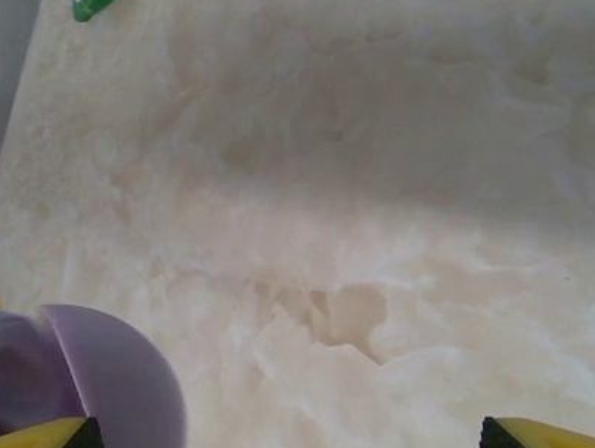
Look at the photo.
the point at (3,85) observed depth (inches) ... 25
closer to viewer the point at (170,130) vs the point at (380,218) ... point at (380,218)
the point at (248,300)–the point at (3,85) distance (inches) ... 21
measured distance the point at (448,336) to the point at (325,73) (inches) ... 5
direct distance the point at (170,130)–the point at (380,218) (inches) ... 7
